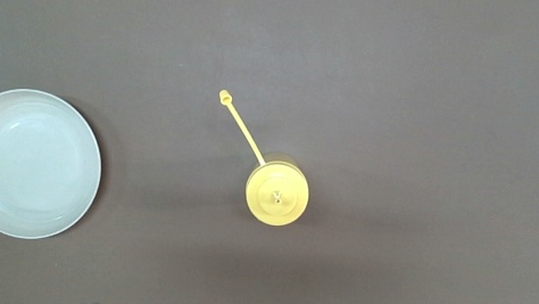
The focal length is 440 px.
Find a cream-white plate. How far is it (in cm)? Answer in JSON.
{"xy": [26, 163], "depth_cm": 59.5}
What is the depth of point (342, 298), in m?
0.61
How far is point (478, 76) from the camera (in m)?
0.58
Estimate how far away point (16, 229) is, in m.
0.59
